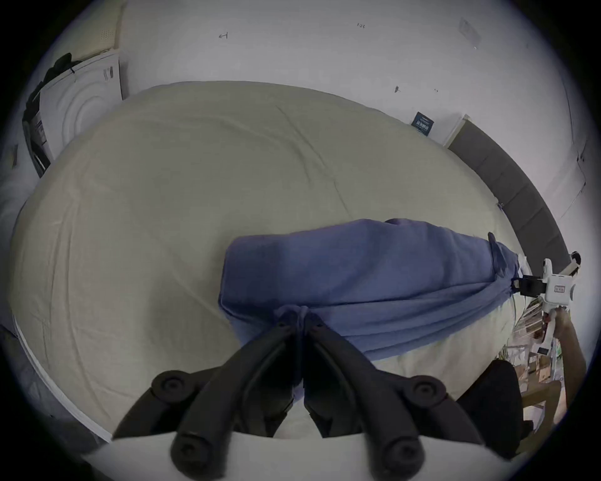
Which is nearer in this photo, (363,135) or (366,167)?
(366,167)

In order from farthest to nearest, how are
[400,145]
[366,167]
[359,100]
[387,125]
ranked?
[359,100] > [387,125] > [400,145] > [366,167]

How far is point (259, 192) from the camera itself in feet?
0.593

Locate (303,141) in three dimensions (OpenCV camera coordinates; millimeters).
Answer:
(5, -168, 268)

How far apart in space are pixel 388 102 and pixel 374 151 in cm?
85.1

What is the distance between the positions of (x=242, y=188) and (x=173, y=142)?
169 millimetres

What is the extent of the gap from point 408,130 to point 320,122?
658 mm

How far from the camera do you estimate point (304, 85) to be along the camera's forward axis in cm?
69.1

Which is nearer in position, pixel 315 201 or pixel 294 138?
pixel 315 201

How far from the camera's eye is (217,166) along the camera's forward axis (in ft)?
0.617

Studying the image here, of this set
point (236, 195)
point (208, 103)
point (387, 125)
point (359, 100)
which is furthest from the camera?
point (359, 100)

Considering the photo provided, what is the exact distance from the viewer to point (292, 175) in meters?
0.207

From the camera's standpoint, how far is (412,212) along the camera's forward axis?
237 mm

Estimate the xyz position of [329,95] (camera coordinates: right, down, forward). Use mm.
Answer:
(139, -718, 679)

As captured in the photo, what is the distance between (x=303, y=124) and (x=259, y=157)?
17.4 cm

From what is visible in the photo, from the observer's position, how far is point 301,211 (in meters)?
0.179

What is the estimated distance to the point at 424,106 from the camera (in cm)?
73.8

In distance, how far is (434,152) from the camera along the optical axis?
22.48 inches

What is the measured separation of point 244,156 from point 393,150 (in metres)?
0.375

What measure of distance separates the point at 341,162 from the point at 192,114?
0.331 meters

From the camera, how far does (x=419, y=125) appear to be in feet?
2.807

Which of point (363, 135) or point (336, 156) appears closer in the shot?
point (336, 156)

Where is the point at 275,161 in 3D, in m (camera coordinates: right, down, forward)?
(-0.033, -0.104, 0.216)
